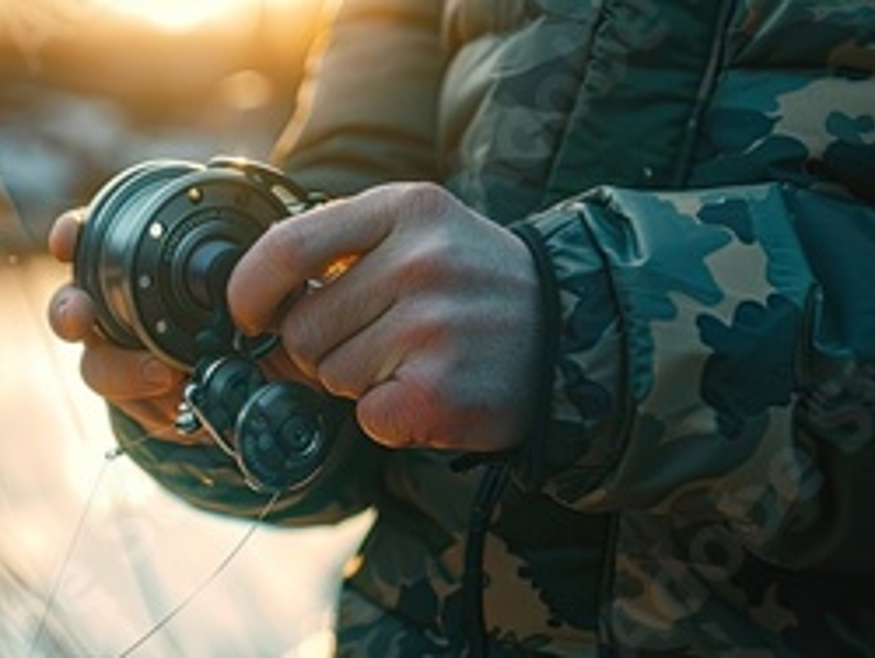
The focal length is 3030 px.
Give the 3D distance separating pixel (624, 236) and the jacket cuff at (572, 358). Use mm. Roughly is fine. Answer: Approximately 60 mm.
I want the one farther from the camera, pixel (624, 236) or pixel (348, 138). Answer: The farther one is pixel (348, 138).
How much distance lies between pixel (348, 138) and pixel (47, 393), point to point (mm)? Roughly is fine. Answer: They're about 197 mm apart.
For this image, determine the depth of the jacket cuff at (572, 358). Use mm. Roughly is fine. Answer: Maybe 1117 mm.
Let me know whether pixel (47, 393) is farther from the camera than 2000 mm. (yes/no) Answer: No
So how far away from us is pixel (355, 229) in this picture (mm)? Roughly is fine. Answer: Around 1133 mm.
